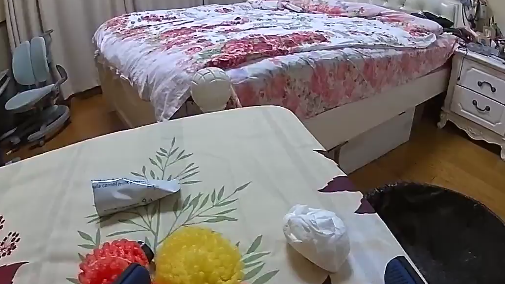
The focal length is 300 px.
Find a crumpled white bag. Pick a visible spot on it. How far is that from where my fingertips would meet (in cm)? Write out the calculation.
Where the fingertips would meet: pixel (263, 258), depth: about 13.1 cm
Crumpled white bag: pixel (316, 238), depth: about 21.0 cm
Forward = object depth - fingertip depth = 21.0 - 13.1 = 7.9 cm
Right of the fingertips: about 3.8 cm
Down from the fingertips: about 0.7 cm
Straight-line distance = sqrt(forward^2 + right^2 + down^2) = sqrt(7.9^2 + 3.8^2 + 0.7^2) = 8.8 cm
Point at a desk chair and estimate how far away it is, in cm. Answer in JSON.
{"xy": [33, 85], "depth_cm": 184.3}
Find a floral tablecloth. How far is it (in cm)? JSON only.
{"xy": [17, 203], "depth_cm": 29.5}
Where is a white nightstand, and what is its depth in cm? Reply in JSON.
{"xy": [488, 91], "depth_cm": 135.2}
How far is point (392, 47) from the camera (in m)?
1.081
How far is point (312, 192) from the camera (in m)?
0.302
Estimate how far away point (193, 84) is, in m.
0.627
